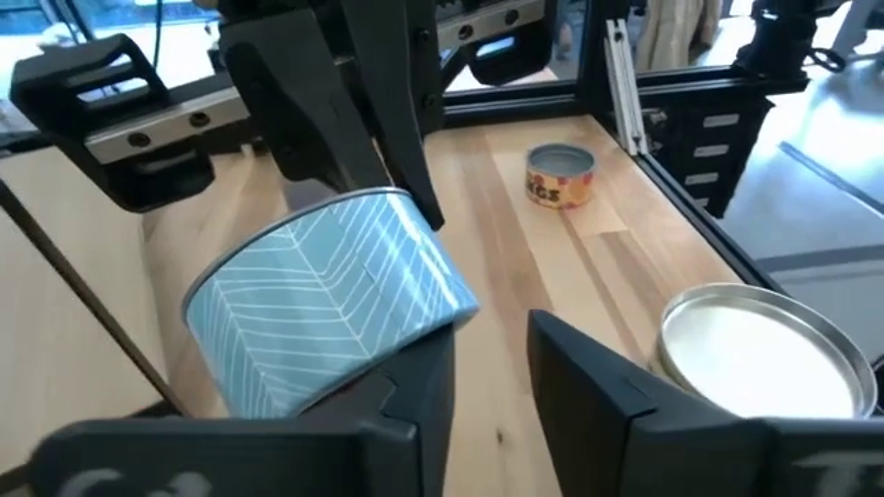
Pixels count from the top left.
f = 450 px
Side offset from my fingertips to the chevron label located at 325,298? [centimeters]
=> 3.4 cm left
